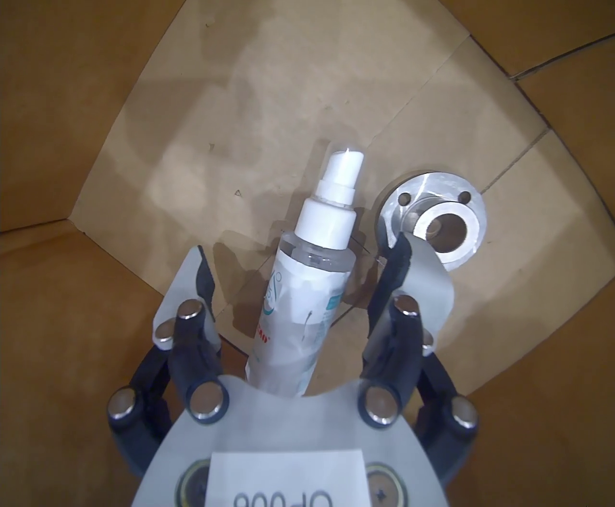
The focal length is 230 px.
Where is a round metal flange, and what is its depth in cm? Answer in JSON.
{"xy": [440, 208], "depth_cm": 11.0}
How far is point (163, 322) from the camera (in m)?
0.082
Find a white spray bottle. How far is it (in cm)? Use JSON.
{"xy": [314, 259], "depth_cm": 9.9}
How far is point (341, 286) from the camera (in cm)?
10.6
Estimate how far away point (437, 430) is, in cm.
6.1
